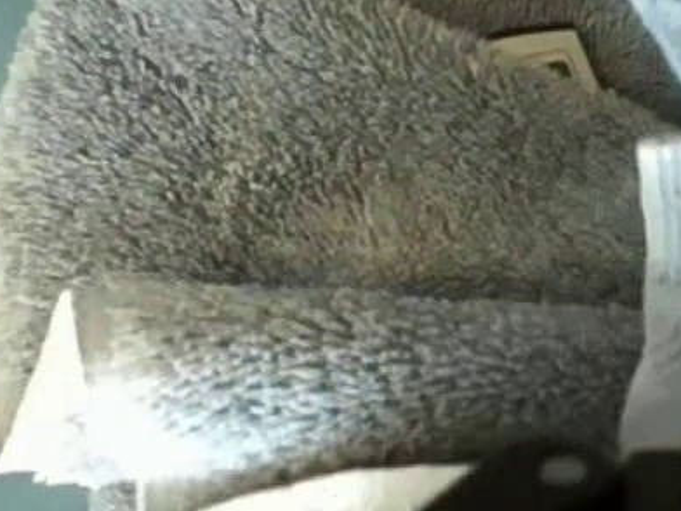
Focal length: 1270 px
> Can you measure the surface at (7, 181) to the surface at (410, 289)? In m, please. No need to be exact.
Around 0.08 meters.
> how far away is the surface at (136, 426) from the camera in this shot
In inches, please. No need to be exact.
Around 8 inches.
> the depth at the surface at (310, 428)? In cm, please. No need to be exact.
Around 19 centimeters.
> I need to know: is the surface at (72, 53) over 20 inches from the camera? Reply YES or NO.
NO.
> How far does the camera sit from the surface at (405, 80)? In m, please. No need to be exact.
Around 0.25 meters.
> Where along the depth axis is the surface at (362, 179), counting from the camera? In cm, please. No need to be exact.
Around 24 centimeters.
